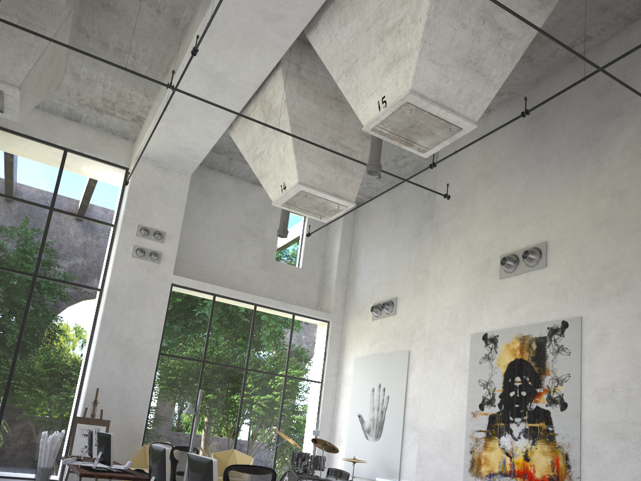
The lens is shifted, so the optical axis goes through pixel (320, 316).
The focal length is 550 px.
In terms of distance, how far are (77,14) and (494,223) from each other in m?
8.59

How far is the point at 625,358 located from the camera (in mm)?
7723

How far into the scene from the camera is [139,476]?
8109 millimetres

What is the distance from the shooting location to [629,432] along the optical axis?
7.46 meters

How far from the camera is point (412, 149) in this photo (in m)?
8.26

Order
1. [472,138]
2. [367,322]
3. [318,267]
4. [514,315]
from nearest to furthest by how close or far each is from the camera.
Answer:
[514,315] < [472,138] < [367,322] < [318,267]

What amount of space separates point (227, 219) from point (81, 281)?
60.7 ft

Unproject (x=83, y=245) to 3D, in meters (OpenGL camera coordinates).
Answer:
(-13.47, 4.05, -31.26)

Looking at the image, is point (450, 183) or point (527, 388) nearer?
point (527, 388)

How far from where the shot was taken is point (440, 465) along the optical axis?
10505 mm

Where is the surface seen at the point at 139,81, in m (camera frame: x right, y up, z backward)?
(-3.89, 5.04, -11.79)

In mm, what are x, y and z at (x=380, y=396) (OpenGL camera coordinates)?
(1460, -1931, -13425)

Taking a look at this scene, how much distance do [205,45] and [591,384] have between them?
828 centimetres

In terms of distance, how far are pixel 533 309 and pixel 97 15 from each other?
938 cm

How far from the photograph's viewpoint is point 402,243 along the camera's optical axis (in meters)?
14.1

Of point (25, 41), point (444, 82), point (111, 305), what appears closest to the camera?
point (444, 82)

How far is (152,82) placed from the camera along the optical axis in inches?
464

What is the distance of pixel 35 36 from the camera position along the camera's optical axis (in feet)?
26.1

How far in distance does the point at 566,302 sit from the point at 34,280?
444 inches

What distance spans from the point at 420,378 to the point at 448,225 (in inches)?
135

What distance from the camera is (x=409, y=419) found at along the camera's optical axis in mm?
12318

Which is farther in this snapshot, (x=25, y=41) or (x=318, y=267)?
(x=318, y=267)

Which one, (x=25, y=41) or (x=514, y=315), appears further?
(x=514, y=315)
